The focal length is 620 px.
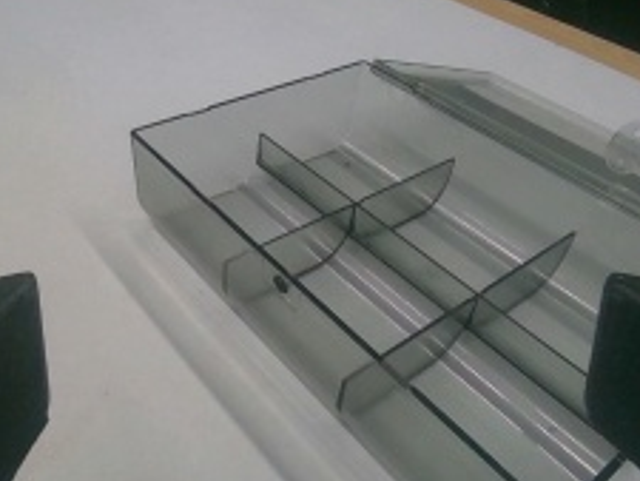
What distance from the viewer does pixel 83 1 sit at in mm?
431

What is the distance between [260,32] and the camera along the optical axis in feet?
1.385

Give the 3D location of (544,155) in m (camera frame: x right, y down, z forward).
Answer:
(0.086, -0.033, 0.251)

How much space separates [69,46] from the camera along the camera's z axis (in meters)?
0.372

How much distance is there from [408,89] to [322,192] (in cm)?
6.4

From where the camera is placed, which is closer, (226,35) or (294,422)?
(294,422)

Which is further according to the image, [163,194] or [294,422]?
[163,194]

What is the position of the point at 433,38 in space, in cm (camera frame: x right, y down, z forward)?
(7.7, -14.0, 44.3)

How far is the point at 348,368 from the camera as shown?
0.173 m

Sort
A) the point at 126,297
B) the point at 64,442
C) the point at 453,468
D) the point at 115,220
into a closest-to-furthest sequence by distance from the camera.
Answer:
the point at 453,468
the point at 64,442
the point at 126,297
the point at 115,220

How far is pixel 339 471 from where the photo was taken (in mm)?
182

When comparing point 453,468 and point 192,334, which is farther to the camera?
point 192,334

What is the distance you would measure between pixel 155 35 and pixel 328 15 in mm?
131

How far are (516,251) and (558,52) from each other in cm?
24.3

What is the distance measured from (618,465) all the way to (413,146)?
179mm

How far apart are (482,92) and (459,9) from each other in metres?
0.148

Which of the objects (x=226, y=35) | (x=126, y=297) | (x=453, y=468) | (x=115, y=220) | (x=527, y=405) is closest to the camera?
(x=453, y=468)

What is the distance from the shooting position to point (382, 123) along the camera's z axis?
0.992ft

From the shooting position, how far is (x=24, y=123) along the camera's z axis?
301mm

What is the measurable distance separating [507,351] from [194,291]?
111mm

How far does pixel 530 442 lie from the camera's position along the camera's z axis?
196 millimetres

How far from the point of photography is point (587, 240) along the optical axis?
243mm

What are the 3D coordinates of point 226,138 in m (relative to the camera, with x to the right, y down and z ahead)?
(-0.040, -0.043, 0.257)
